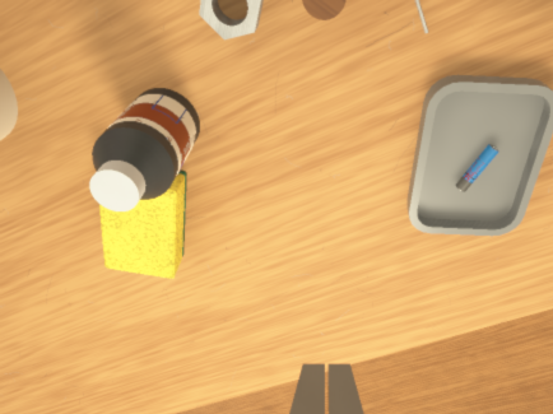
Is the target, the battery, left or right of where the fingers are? right
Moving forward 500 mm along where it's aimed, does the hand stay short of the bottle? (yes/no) No.
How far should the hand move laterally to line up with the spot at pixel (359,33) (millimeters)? 25 right
